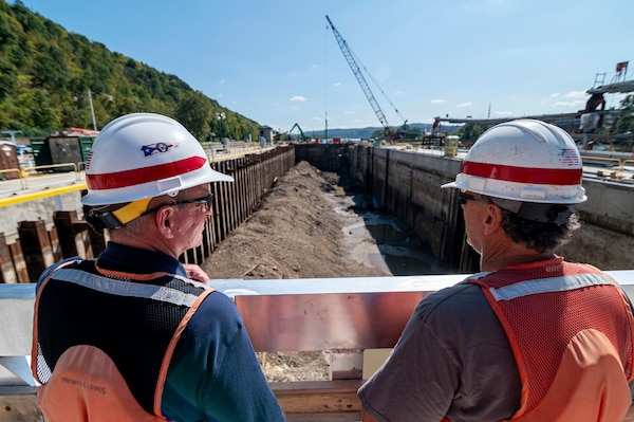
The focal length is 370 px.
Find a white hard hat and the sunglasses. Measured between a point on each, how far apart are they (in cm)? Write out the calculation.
White hard hat: at (145, 161), depth ≈ 70.8 cm
Sunglasses: at (187, 201), depth ≈ 74.9 cm
Difference across the image ≈ 10.0 cm
Depth difference = 74.9 − 70.8 = 4.1 cm
Total distance = √(difference across the image² + depth difference²) = √(10.0² + 4.1²) = 10.8 cm
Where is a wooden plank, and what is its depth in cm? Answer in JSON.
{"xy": [318, 397], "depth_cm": 92.5}
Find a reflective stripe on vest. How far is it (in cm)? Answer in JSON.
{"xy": [126, 287], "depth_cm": 60.9}
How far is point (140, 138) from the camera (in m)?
0.711
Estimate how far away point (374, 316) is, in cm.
86.2
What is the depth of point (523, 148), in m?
0.731
